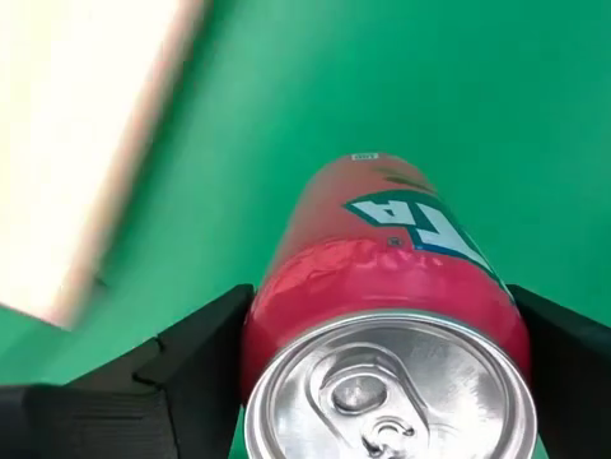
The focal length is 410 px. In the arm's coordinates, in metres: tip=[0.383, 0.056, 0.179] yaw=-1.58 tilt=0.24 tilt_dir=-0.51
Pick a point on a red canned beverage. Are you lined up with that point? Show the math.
Red canned beverage: pixel (382, 276)
Spot straight below the gripper: (378, 306)
Offset right in the image ≈ -0.006 m
Offset up in the image ≈ 0.017 m
Image right, in the arm's axes = (cos(yaw), sin(yaw)) = (cos(-1.58), sin(-1.58)) = (-0.009, -1.000)
Image up, in the arm's axes = (-sin(yaw), cos(yaw)) = (1.000, -0.009)
Move = offset right * image right + offset up * image up = -0.006 * (-0.009, -1.000) + 0.017 * (1.000, -0.009) = (0.017, 0.006) m
New position = tip + move = (0.383, 0.056) + (0.017, 0.006) = (0.400, 0.062) m
Length of the move = sqrt(0.017^2 + 0.006^2) = 0.018 m
Lined up (within 0.02 m)? 0.018 < 0.02, so yes
